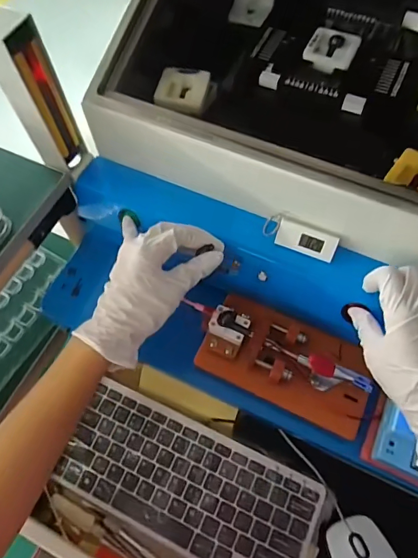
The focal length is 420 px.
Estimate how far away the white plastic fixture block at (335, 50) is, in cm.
44.1
